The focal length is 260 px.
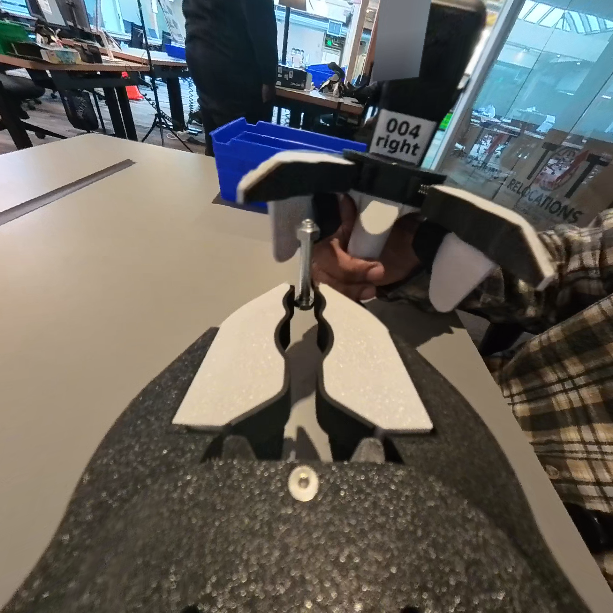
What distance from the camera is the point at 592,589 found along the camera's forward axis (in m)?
0.15

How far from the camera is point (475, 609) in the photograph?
37 mm

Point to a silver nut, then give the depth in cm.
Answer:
[307, 232], 11.0 cm

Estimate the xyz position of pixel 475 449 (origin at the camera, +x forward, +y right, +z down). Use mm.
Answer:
(60, 39, 33)

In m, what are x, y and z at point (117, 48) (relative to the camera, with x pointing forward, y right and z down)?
(2.378, -1.746, -2.383)

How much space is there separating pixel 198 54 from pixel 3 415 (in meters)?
1.60

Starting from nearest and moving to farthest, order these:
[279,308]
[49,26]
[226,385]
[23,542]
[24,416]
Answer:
[226,385] < [279,308] < [23,542] < [24,416] < [49,26]

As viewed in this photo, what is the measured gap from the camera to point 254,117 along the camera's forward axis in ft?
4.43

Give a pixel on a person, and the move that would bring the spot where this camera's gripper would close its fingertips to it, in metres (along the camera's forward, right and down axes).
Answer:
[229, 49], offset (1.003, -0.344, -1.133)

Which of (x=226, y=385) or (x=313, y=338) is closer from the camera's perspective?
(x=226, y=385)

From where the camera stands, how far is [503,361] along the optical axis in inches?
13.65

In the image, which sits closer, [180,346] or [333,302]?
[333,302]

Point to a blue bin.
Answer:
(265,146)

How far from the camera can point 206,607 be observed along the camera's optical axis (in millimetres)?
36

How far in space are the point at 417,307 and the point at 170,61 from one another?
12.282ft

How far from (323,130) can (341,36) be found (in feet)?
15.63

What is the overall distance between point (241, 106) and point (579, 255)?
4.990 ft

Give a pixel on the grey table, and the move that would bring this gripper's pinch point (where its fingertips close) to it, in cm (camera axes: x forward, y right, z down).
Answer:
(132, 265), offset (15.6, -20.1, -3.8)

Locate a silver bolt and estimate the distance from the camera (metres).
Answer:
(304, 265), 0.120 metres

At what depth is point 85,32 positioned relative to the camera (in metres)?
2.43

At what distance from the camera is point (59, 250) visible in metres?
0.30

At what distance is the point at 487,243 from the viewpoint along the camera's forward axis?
0.367 feet
